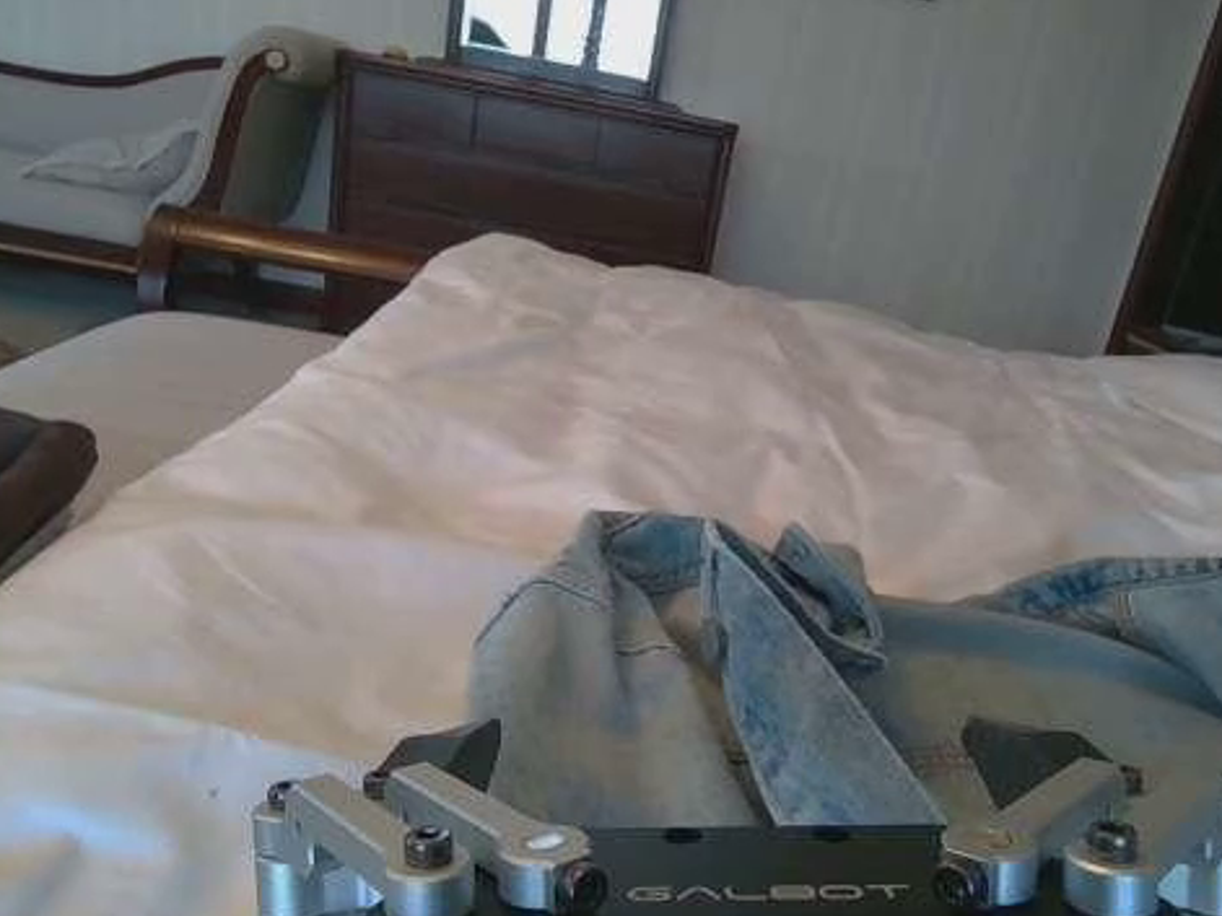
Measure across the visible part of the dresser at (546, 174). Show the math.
Physical span ≈ 114.6 cm
Edge pixels: (336, 146), (722, 198)
Apparent span = √((722 - 336)² + (198 - 146)²) = 389 px
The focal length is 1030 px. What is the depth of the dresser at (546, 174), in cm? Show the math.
Distance = focal length · physical span / apparent span = 1030 · 114.6 / 389 = 303.4 cm
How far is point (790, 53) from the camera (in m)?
3.451
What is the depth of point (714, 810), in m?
0.347
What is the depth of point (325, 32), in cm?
331.9
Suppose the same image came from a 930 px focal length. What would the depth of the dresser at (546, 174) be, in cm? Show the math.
Distance = focal length · physical span / apparent span = 930 · 114.6 / 389 = 274.0 cm
